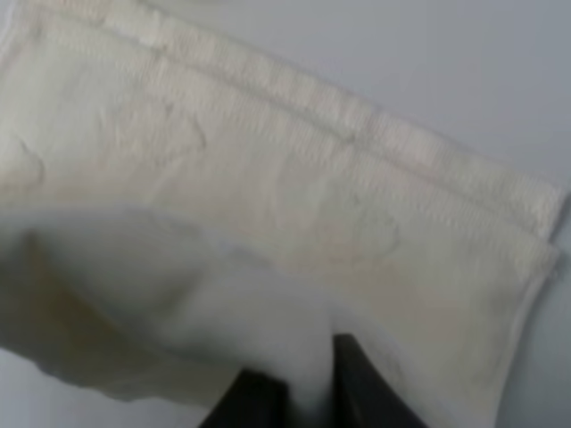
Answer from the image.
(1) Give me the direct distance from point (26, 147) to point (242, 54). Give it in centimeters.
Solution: approx. 10.0cm
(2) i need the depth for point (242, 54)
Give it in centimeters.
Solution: approx. 23.2cm
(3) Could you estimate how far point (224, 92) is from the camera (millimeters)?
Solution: approx. 229mm
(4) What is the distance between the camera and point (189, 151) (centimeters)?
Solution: approx. 22.5cm
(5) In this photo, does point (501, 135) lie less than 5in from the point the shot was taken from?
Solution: no
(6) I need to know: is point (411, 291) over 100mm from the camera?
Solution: yes
